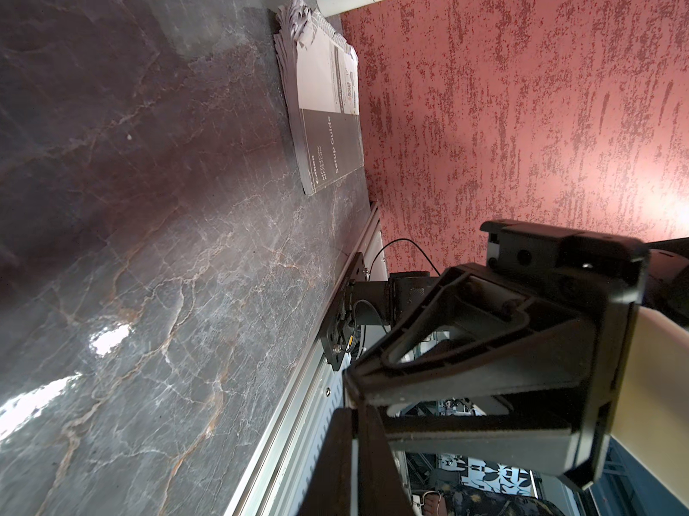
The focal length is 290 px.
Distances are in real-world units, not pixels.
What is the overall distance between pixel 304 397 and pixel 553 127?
61.7cm

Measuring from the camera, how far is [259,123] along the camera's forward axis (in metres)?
0.262

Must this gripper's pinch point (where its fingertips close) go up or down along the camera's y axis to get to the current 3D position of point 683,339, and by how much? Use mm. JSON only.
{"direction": "up", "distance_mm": 25}

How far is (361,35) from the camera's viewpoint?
0.552 metres

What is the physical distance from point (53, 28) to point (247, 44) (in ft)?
0.502

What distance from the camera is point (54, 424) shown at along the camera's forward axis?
4.77 inches

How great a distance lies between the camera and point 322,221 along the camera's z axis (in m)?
0.386

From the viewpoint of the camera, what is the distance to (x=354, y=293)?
426mm

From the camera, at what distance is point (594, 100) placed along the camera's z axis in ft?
1.637

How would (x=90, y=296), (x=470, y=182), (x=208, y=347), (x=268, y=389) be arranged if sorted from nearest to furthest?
(x=90, y=296), (x=208, y=347), (x=268, y=389), (x=470, y=182)

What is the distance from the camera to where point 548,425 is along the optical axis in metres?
0.103

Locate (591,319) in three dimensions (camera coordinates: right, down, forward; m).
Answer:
(0.083, 0.019, 0.094)

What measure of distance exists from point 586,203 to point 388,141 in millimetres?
426

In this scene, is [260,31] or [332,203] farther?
[332,203]

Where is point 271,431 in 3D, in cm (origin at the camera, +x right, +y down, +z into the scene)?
(-6.4, 14.4, 25.9)

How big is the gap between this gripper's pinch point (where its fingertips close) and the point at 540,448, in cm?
7.0

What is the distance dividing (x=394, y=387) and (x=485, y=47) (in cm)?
61.8

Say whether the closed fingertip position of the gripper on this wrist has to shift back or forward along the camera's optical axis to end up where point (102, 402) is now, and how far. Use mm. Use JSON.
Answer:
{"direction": "forward", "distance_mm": 42}

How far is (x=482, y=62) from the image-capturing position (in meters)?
0.519

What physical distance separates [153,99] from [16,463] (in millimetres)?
166

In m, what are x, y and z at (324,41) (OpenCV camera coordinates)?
(-0.025, -0.255, 0.364)

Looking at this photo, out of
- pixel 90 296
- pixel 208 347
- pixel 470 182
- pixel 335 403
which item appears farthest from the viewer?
pixel 470 182

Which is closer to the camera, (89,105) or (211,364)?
(89,105)

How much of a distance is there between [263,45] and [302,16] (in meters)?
0.051

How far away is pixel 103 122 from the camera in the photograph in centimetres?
14.3

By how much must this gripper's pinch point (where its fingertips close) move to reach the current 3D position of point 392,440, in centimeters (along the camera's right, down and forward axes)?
(1.2, 0.7, 0.1)
